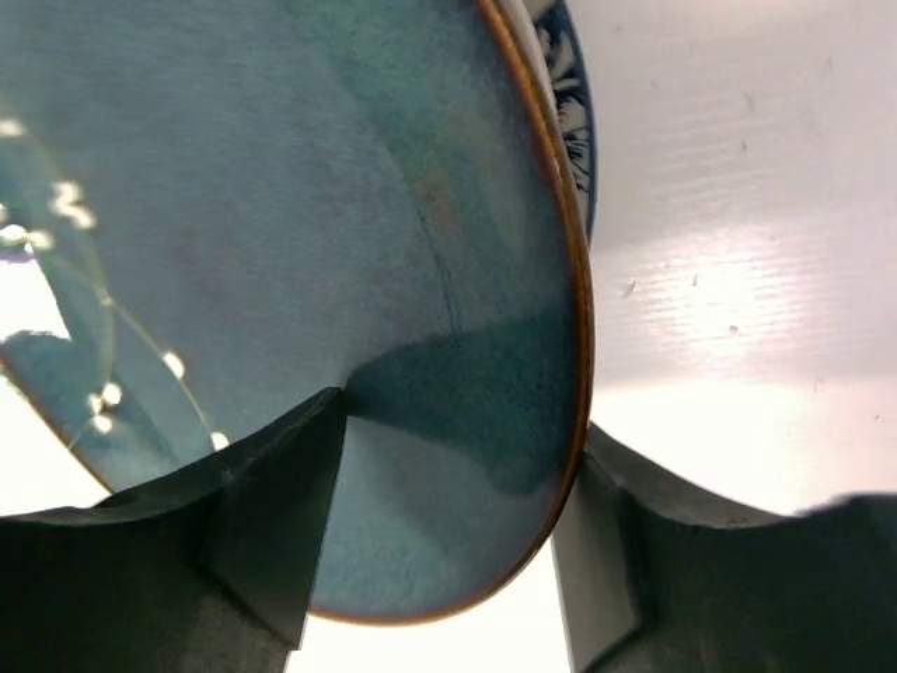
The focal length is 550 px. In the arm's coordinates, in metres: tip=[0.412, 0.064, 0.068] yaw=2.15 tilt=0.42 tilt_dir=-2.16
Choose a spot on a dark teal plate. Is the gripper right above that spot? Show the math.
Dark teal plate: at (300, 196)
Going straight down, the gripper lands at: (439, 403)
Gap right in the image ≈ -0.032 m
Gap up in the image ≈ 0.055 m
Image right, in the arm's axes = (cos(yaw), sin(yaw)) = (cos(2.15), sin(2.15)) = (-0.547, 0.837)
Image up, in the arm's axes = (-sin(yaw), cos(yaw)) = (-0.837, -0.547)
Move = gap right · image right + gap up · image up = -0.032 · (-0.547, 0.837) + 0.055 · (-0.837, -0.547) = (-0.029, -0.057) m
Target = tip + move = (0.412, 0.064) + (-0.029, -0.057) = (0.383, 0.007) m
Length of the move = √((-0.029)² + (-0.057)²) = 0.064 m
Lined up (within 0.02 m)? 0.064 ≥ 0.02, so no
